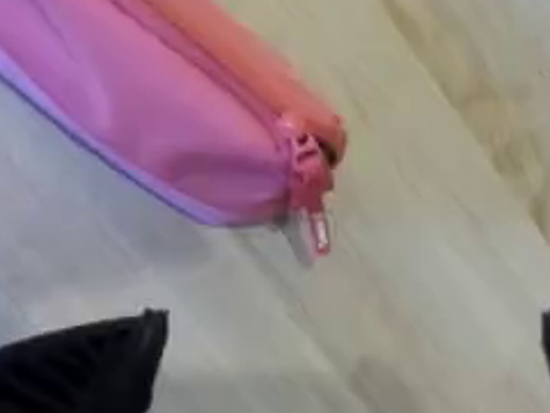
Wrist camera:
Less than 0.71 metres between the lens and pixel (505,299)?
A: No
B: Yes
B
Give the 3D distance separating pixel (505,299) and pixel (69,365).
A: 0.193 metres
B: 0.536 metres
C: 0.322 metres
C
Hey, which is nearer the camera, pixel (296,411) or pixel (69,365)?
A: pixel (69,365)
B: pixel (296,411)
A
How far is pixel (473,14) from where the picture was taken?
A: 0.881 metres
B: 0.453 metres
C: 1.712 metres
B
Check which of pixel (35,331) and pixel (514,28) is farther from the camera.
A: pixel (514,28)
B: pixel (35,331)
A
